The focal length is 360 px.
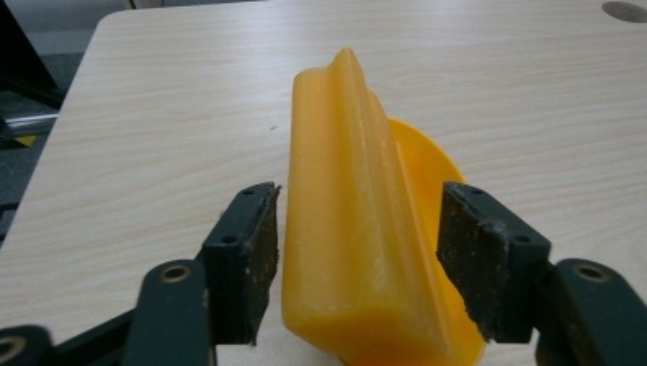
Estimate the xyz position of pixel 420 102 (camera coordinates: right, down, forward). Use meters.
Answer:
(0.076, -0.063, 0.277)

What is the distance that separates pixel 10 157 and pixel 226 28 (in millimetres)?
973

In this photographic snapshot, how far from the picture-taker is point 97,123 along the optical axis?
0.836 feet

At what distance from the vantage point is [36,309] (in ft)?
0.567

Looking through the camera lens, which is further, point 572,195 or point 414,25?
point 414,25

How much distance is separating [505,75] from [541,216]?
0.146 m

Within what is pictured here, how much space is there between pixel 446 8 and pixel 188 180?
0.324m

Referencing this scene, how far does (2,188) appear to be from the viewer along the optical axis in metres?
0.898

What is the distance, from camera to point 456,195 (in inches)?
3.70

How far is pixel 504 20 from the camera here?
0.365 m

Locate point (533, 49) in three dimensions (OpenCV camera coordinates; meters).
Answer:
(0.199, -0.126, 0.330)

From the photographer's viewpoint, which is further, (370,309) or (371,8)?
(371,8)

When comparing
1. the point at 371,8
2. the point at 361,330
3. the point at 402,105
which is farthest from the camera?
the point at 371,8

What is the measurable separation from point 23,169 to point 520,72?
1.151 meters

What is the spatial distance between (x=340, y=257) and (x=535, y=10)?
1.392ft

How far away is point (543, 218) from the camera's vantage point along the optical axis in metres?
0.212

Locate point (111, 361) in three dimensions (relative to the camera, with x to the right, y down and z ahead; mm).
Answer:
(-37, 31, 61)

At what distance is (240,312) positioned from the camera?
7.3 cm

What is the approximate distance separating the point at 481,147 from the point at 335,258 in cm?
19.6

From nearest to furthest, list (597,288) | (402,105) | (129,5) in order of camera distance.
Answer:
(597,288) < (402,105) < (129,5)

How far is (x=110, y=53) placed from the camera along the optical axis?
310 mm

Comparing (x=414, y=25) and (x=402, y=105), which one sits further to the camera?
(x=414, y=25)

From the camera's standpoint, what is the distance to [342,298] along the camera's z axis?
3.25 inches
